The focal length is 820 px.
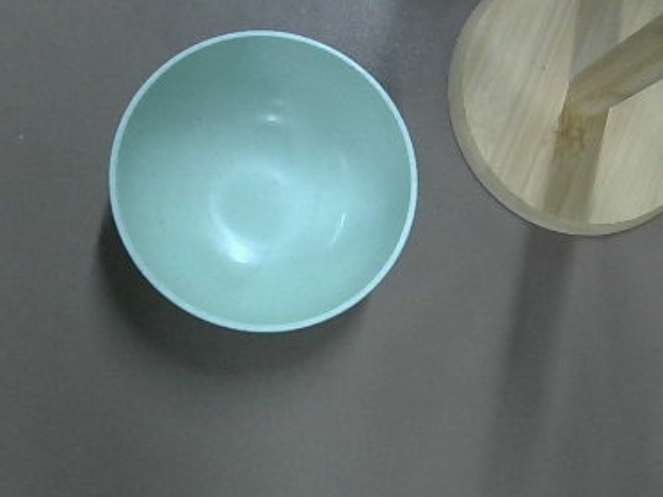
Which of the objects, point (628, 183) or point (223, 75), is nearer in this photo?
point (223, 75)

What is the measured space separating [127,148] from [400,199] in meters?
0.123

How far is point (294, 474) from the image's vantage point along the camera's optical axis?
0.405 meters

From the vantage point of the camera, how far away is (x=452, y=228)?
0.426m

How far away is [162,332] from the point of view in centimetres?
40.4

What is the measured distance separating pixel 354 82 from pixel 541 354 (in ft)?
0.563

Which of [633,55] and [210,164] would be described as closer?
[633,55]

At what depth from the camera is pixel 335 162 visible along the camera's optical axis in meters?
0.409

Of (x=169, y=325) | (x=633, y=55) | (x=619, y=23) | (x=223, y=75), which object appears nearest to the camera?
(x=633, y=55)

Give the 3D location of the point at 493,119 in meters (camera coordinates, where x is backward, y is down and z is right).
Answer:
(-0.423, -0.067, 0.084)

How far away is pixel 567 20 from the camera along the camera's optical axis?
0.434 meters

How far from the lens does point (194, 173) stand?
39.9 centimetres

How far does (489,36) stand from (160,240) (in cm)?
20.0

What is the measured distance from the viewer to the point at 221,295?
37.9cm

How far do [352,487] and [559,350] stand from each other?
127mm

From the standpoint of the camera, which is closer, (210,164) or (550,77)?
(210,164)

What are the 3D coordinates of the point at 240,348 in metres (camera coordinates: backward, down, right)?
(-0.408, 0.049, -0.044)

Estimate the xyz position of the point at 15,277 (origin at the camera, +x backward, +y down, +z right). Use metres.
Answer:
(-0.399, 0.014, -0.151)

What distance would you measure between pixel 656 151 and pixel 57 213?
1.015 ft

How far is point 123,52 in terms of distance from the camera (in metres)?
0.414

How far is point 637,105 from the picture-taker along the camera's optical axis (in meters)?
0.433

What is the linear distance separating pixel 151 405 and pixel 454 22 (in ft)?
0.824

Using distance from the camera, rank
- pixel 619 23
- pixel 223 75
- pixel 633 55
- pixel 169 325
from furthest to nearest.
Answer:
pixel 619 23 > pixel 169 325 > pixel 223 75 > pixel 633 55
